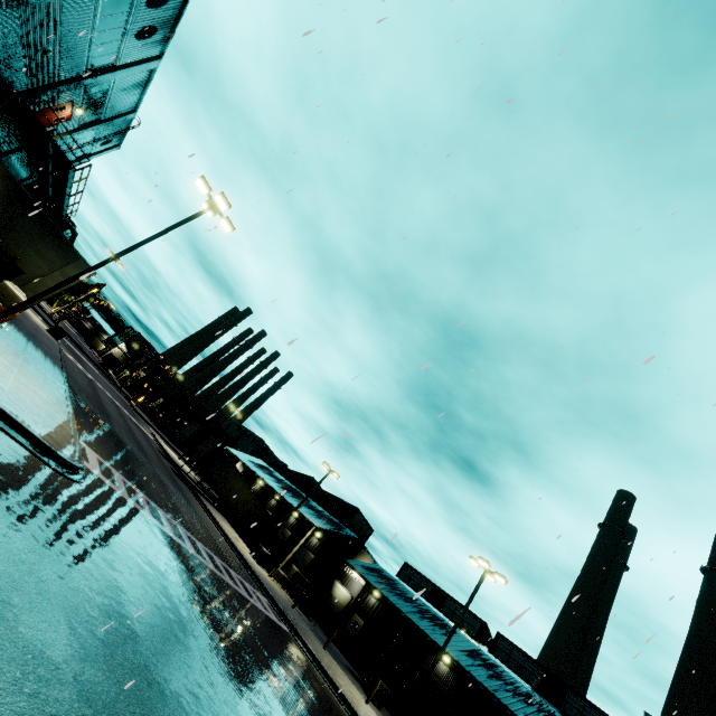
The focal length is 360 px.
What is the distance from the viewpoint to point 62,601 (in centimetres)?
567

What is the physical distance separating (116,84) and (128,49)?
4.02 metres

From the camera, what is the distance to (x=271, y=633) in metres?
15.6

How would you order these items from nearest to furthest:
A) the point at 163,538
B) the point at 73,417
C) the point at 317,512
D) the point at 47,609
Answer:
the point at 47,609, the point at 163,538, the point at 73,417, the point at 317,512

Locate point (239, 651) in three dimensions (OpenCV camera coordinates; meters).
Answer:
(-3.49, 8.69, 10.59)

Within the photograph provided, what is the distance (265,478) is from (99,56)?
4011cm

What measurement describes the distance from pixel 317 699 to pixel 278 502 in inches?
1414

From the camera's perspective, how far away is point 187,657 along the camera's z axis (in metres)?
7.64

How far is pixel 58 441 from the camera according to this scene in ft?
35.7

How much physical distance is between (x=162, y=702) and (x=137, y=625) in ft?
5.47

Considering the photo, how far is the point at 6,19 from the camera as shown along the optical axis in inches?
493

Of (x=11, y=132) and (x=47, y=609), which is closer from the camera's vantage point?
(x=47, y=609)

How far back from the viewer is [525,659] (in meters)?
32.3

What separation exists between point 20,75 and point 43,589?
21718mm

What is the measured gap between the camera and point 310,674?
622 inches

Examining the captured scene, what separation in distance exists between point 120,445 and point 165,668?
17954 millimetres

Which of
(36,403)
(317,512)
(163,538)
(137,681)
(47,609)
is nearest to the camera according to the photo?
(47,609)

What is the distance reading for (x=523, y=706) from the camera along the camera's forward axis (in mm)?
25062

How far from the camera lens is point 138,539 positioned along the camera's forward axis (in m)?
10.9

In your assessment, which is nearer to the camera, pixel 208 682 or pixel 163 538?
pixel 208 682

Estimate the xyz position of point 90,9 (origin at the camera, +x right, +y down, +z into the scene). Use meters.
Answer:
(-10.56, -13.73, 14.11)

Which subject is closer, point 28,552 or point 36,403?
point 28,552

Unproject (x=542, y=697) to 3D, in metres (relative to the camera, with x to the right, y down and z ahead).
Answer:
(14.97, 27.62, 29.12)
